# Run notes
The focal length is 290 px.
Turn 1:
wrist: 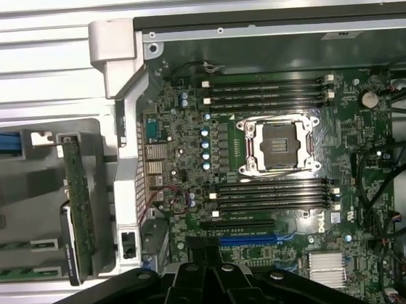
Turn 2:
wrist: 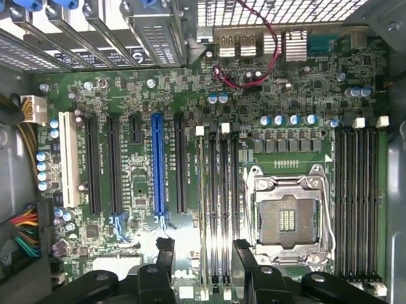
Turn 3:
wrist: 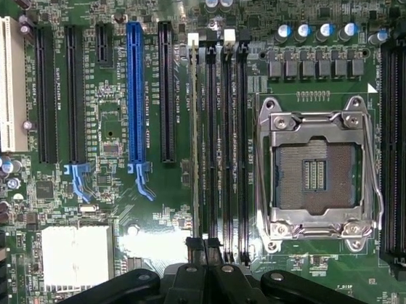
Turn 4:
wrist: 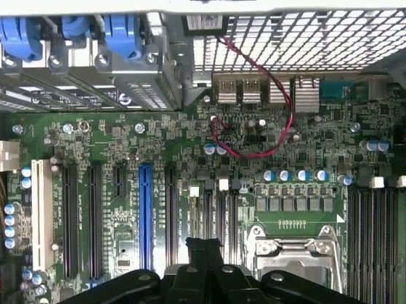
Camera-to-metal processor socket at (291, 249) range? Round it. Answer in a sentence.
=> Its depth is about 0.22 meters.
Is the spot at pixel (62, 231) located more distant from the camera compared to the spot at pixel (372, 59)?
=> Yes
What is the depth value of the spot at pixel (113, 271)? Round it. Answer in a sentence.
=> I'd say 0.23 meters.
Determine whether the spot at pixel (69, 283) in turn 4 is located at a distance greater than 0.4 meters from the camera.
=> No
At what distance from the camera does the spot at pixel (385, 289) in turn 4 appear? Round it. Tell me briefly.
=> Approximately 0.23 meters.
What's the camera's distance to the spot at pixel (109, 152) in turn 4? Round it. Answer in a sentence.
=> The depth is 0.23 meters.
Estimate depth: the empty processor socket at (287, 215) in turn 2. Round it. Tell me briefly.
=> Close to 0.26 meters.
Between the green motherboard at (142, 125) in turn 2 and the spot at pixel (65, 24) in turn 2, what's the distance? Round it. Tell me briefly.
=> Close to 0.11 meters.
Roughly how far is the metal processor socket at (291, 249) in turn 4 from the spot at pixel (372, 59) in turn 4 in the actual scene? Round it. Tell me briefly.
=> About 0.14 meters.
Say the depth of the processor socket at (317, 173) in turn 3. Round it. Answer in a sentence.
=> The camera is 0.19 meters from the processor socket at (317, 173) in turn 3.
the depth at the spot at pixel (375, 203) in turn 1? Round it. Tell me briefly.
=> Depth: 0.36 meters.
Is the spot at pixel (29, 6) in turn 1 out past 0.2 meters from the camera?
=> Yes
